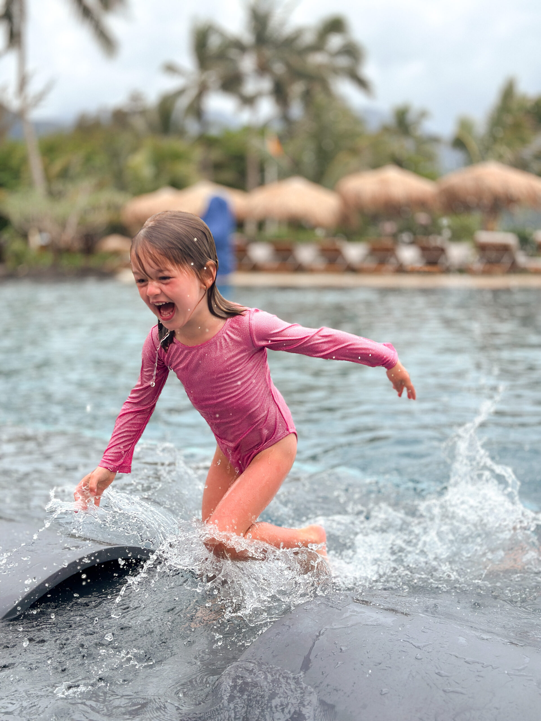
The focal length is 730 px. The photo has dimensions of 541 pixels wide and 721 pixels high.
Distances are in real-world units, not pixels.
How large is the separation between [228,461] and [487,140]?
1497 inches

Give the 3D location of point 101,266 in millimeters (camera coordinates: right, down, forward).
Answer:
(-5906, -3270, 25453)

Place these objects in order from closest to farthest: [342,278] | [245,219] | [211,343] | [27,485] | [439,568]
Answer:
[211,343]
[439,568]
[27,485]
[342,278]
[245,219]

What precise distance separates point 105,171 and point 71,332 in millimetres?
22085

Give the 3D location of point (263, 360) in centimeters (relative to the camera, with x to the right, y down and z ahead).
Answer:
(-3, 0, 270)

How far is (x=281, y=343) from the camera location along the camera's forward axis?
2.57 meters

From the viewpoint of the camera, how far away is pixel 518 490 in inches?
170

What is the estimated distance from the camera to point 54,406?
6637 mm

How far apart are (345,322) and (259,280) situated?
8.14m

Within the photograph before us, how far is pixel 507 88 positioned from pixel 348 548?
3968cm

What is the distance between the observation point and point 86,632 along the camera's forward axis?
2.49 meters

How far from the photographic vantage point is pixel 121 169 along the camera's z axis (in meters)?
30.5

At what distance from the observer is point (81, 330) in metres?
11.4

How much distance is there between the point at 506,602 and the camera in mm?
2791

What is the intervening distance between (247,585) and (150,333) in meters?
1.00

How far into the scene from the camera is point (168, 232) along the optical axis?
238cm

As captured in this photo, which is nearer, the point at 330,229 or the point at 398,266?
the point at 398,266

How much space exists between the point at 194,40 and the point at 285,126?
6.98 meters

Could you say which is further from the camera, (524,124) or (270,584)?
(524,124)

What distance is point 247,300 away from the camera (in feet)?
50.2

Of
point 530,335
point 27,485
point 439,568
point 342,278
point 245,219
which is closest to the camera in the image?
point 439,568

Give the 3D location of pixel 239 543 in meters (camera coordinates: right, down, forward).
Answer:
(-0.11, 0.65, 2.57)

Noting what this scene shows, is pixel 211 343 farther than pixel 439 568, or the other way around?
pixel 439 568
